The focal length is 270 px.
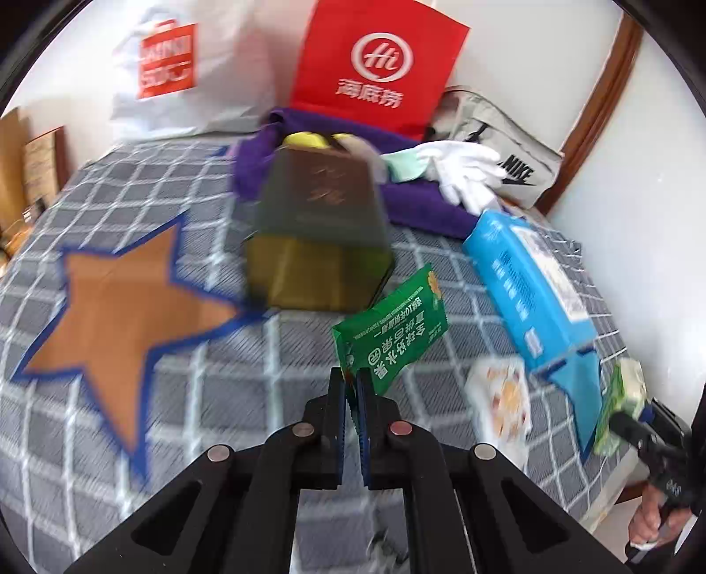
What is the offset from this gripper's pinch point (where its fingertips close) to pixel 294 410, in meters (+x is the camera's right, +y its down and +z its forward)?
(-0.028, 0.019, 0.003)

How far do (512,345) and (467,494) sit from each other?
19.4 centimetres

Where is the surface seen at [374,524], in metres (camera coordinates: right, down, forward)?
(0.013, 0.113, 0.107)

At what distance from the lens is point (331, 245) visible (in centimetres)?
12.9

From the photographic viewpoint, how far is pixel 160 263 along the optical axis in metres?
0.157

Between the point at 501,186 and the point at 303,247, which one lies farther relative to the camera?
the point at 501,186

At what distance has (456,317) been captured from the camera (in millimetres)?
211

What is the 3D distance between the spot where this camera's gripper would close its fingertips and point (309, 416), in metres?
0.047

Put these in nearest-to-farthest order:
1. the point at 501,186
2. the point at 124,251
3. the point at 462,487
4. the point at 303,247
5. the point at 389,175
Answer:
1. the point at 462,487
2. the point at 303,247
3. the point at 124,251
4. the point at 389,175
5. the point at 501,186

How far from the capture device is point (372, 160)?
0.953 feet

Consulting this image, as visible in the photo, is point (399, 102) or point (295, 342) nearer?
point (295, 342)

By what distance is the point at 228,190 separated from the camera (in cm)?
21.9

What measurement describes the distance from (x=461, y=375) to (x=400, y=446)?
0.127 m

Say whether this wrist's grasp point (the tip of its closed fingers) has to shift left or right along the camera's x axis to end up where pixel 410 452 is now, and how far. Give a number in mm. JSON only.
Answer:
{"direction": "right", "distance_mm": 17}

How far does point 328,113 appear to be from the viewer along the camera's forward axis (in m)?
0.336

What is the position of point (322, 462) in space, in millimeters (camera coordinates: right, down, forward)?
(-7, 43, 66)

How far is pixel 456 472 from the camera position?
0.209 ft

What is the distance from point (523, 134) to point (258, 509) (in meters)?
0.615

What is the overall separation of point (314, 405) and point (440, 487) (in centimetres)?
5.3

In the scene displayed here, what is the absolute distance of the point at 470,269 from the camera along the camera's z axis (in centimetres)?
25.9

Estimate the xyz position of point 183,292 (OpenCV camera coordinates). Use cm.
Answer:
(-10.7, -1.0, 15.2)

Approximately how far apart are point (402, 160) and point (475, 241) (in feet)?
0.519

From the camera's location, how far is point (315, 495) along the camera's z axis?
0.110m

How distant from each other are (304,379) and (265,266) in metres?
0.065

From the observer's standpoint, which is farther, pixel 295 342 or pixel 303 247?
pixel 295 342

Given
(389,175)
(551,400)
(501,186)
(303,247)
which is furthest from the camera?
(501,186)

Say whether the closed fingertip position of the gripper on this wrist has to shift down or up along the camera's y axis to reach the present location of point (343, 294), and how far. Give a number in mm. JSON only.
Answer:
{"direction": "up", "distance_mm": 42}
